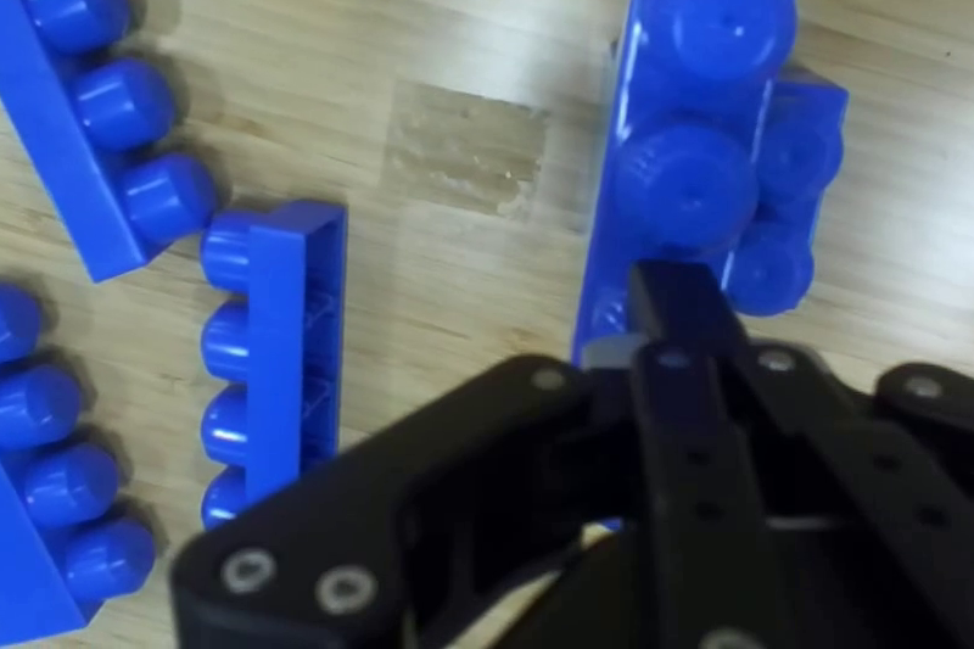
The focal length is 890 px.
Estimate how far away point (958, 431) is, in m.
0.113
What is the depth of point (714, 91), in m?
0.177
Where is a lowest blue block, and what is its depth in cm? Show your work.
Location: (270, 255)
Edge pixels: (206, 364), (340, 364)
Size in pixels = 340 - 206 = 134 px
Actual size ~ 4.4 cm
Distance from the camera = focal length * actual size / size in pixels = 890 * 4.4 / 134 = 29.2 cm
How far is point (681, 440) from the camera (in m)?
0.100
